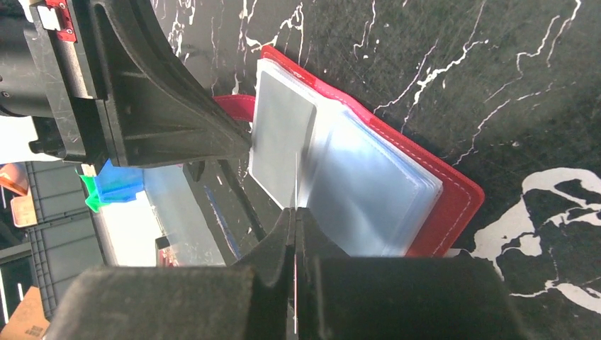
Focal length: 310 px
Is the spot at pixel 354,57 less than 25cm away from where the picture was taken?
Yes.
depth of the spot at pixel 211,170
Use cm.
37.5
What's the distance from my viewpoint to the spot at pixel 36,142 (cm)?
31.0
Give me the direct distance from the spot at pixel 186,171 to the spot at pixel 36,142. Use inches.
7.1
